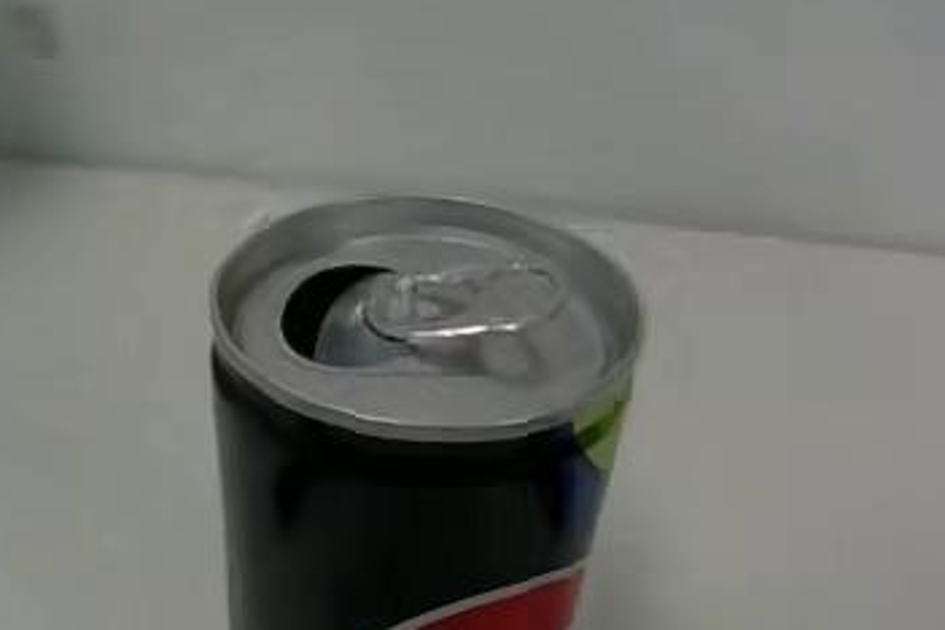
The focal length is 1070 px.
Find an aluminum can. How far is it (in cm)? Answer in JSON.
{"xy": [424, 547], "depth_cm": 11.9}
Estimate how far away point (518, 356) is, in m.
0.123
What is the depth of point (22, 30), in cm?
36.1
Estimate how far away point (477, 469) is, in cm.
11.3
